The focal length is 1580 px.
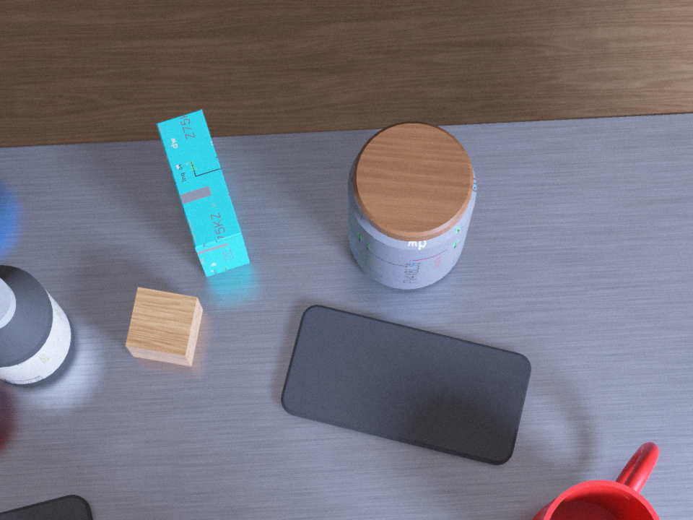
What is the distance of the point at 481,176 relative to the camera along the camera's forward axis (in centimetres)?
101.5

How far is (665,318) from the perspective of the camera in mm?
992

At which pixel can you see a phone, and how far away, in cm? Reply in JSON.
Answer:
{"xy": [406, 384], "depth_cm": 97.5}

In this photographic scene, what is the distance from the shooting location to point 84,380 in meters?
0.98

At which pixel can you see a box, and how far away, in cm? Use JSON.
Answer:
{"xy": [203, 193], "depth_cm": 93.6}

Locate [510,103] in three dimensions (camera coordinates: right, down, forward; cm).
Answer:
(17.6, -16.8, 169.6)

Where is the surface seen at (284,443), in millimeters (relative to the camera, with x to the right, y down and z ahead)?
(-39, 114, 975)

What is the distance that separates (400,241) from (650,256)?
0.646 ft

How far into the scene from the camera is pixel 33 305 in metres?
0.90

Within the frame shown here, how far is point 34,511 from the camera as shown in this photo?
0.96 meters

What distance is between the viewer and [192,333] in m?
0.96

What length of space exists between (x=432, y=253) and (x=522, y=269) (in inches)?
4.33

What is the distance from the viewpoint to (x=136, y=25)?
172.0 cm

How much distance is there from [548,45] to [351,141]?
29.12 inches

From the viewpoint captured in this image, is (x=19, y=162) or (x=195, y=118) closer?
(x=195, y=118)

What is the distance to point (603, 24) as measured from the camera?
1717mm

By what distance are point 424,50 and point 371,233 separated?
0.84 metres

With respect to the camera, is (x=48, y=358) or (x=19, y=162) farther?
(x=19, y=162)
